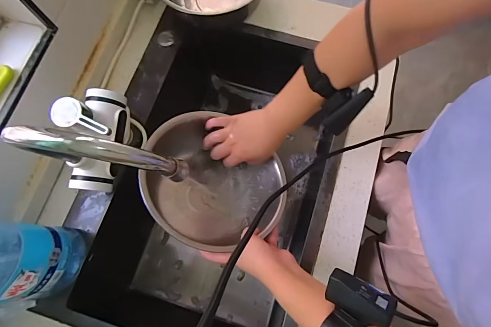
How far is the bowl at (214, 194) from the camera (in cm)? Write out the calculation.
Opposite edges: (138, 182), (285, 182)
Actual size ≈ 24.3 cm
Size in pixels = 285 − 138 = 147 px
Focal length ≈ 320 px
Distance = focal length × actual size ÷ size in pixels = 320 × 24.3 ÷ 147 = 52.9 cm
